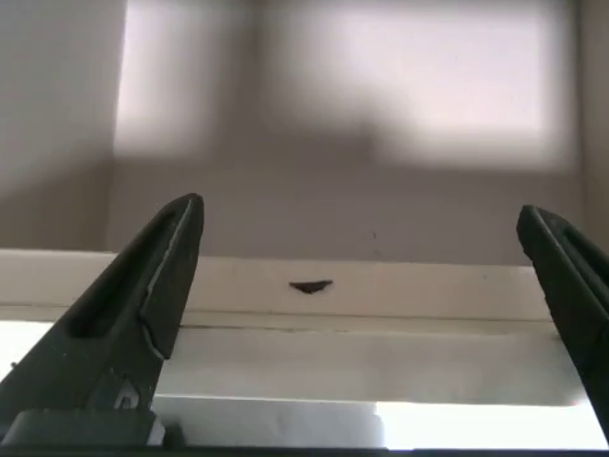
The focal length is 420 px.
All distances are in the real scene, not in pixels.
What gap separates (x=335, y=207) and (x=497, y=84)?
14.3 cm

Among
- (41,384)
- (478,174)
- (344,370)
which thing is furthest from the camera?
(478,174)

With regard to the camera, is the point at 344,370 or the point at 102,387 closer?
the point at 102,387

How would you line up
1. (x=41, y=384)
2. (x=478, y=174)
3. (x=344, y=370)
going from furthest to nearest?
(x=478, y=174), (x=344, y=370), (x=41, y=384)

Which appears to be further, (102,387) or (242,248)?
(242,248)

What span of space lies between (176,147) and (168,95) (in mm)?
37

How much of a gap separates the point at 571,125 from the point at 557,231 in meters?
0.22

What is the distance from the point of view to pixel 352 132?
0.935 ft

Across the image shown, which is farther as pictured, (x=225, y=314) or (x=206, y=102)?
(x=206, y=102)

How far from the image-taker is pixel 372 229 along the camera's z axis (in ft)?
0.91

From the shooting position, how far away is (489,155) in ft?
0.91

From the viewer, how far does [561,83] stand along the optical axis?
0.28m

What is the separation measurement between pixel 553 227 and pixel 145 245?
0.334 ft

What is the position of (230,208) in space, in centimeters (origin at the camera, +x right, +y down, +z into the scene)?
(-5.0, -1.3, 28.5)

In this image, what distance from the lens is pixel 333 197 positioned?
283 mm

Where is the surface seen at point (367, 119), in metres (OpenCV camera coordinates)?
(0.044, -0.075, 0.284)

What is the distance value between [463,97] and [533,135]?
55mm

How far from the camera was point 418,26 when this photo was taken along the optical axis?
28.3cm

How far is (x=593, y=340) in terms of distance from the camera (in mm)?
84

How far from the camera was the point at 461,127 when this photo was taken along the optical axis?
10.99 inches

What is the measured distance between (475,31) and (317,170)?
0.15m

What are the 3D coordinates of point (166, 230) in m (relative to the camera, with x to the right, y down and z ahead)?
(-0.034, 0.000, 0.104)

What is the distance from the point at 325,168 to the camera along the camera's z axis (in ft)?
0.94
